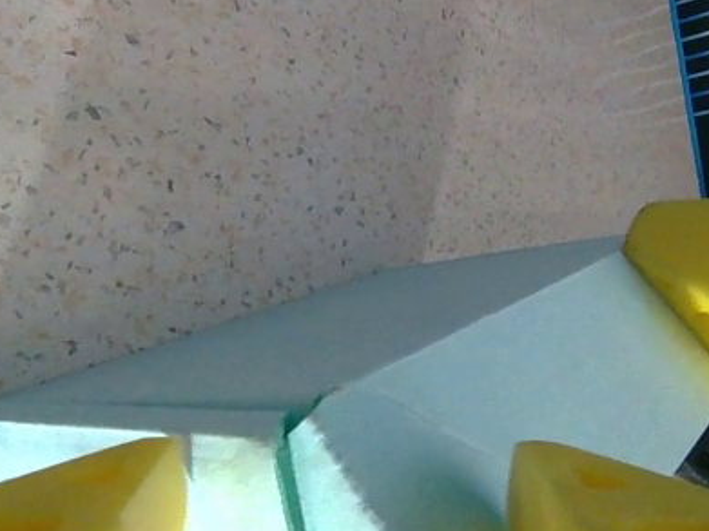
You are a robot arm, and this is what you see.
distance camera to the spot at [543, 482]:
3.2 inches
the spot at [236, 410] depth from viewpoint:
3.8 inches
the spot at [8, 162] observed depth:
6.4 inches
measured depth of the spot at [648, 77]:
21.7 inches
the spot at [524, 383] z distance from camera:
4.7 inches
the spot at [508, 281] depth estimate:
6.3 inches
estimated depth of the spot at [349, 180]:
10.2 inches
